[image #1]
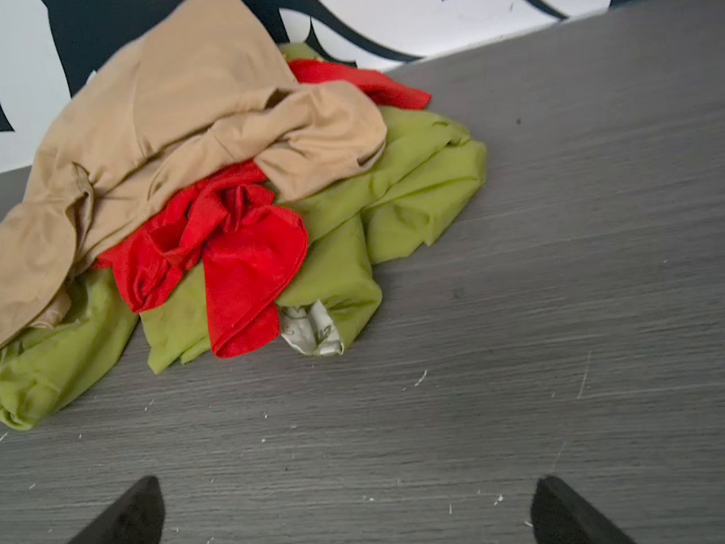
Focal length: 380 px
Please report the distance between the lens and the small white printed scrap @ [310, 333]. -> ~0.255 metres
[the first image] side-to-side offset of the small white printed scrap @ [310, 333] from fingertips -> 0.027 metres left
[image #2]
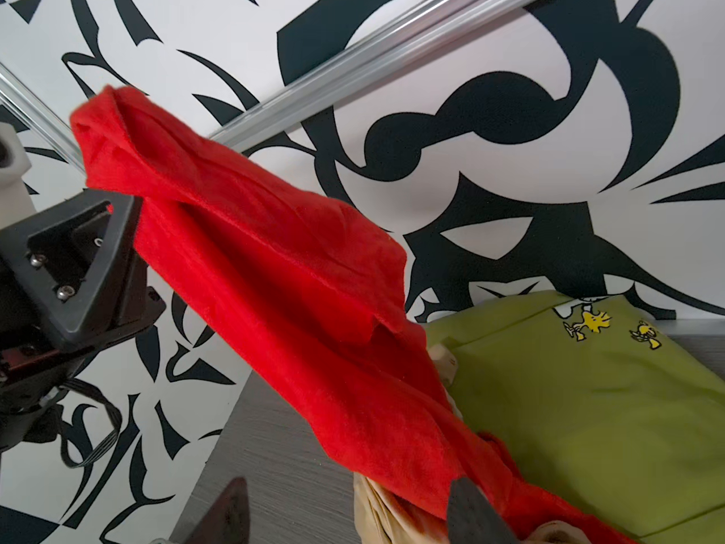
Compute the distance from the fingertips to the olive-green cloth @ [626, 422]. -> ~0.408 metres
